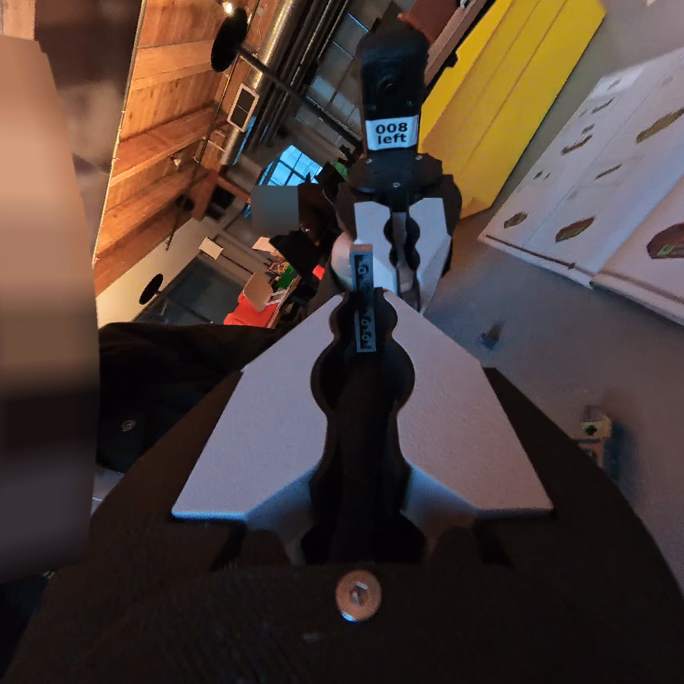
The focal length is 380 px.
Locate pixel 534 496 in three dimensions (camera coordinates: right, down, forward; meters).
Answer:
(0.034, 0.027, 0.065)

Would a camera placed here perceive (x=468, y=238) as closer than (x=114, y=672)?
No

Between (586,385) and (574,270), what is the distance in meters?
0.080

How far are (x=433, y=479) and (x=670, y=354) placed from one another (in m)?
0.147

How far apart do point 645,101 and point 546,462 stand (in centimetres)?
32.1

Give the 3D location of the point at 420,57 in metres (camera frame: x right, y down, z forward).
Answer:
(0.049, -0.178, 0.230)

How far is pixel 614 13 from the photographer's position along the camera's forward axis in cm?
38.1

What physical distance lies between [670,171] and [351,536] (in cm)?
29.0

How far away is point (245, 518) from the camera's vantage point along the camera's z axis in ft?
0.215

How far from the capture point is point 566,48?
388 mm

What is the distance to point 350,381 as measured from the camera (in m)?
0.425

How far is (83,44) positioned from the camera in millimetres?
2654

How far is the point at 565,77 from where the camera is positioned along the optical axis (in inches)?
15.49

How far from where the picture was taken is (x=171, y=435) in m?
0.081

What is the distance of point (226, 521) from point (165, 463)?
1.9cm

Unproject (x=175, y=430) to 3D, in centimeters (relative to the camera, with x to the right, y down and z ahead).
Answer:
(-3.4, 1.8, 8.2)

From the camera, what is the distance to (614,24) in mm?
366

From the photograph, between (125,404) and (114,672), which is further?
(125,404)

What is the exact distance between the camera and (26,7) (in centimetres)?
247.6

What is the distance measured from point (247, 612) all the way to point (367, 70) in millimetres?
282
